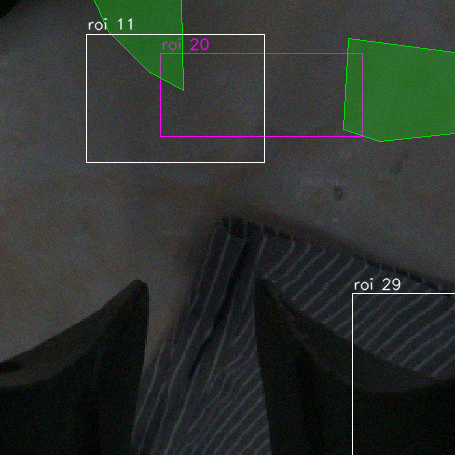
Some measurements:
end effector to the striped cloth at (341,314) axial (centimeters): 0.7
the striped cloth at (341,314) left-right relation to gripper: right
